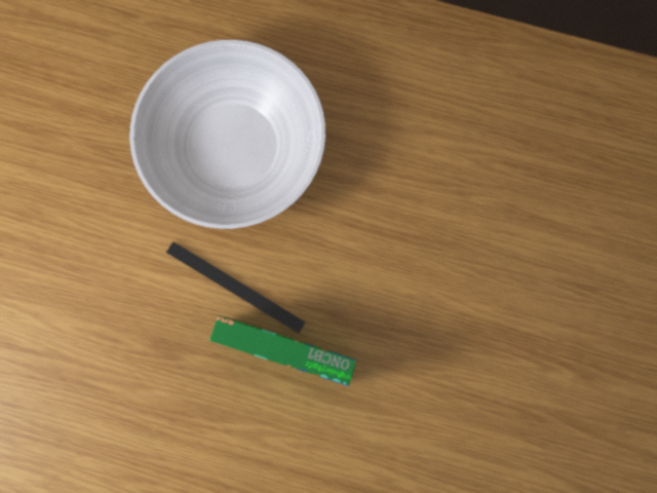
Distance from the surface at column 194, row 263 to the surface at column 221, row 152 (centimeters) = 10.3
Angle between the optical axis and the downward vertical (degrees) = 8
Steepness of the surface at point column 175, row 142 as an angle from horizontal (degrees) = 38
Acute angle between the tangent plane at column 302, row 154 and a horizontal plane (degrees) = 42
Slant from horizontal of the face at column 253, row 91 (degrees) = 37
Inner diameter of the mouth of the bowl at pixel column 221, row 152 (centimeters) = 16.0
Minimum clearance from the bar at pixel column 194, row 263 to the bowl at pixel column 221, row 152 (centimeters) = 3.9
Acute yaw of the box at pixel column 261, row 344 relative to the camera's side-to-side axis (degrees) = 18
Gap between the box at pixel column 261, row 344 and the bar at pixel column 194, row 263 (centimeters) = 0.6
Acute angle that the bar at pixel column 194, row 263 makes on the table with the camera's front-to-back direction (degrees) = 61
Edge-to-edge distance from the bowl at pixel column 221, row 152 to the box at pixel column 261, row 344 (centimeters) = 7.3
